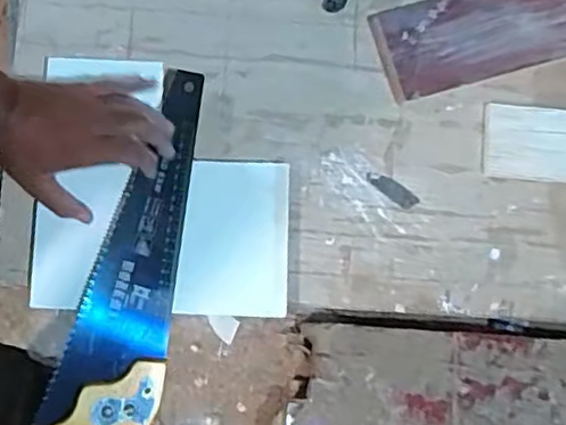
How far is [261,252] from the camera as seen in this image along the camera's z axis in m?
0.633

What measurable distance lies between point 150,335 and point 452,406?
81.7cm

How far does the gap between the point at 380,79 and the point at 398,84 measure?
2.3cm

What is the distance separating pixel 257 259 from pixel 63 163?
0.201 m

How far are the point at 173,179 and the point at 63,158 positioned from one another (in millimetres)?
120

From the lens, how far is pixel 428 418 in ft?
4.146

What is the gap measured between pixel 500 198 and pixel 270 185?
0.229m

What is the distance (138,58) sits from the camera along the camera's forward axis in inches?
25.84

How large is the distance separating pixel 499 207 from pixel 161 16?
385 millimetres

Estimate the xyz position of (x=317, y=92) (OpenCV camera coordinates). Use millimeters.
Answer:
(31, -121, 684)

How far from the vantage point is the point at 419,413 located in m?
1.262

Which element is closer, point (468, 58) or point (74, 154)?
point (74, 154)

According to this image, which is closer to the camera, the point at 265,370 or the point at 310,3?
the point at 310,3

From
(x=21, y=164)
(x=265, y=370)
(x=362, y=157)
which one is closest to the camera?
(x=21, y=164)

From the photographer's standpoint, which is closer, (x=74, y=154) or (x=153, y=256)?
(x=74, y=154)

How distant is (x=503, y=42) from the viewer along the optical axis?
0.700 m

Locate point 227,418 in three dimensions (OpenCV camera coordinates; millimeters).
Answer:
(-113, 394, 1308)

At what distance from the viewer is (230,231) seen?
63.4cm

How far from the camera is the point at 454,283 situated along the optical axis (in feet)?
2.228

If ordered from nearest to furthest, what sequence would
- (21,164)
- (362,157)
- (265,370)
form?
(21,164) → (362,157) → (265,370)

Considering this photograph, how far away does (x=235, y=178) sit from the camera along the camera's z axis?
0.641 metres

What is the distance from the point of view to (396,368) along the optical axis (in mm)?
1263

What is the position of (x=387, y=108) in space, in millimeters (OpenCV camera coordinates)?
(101, -104, 690)
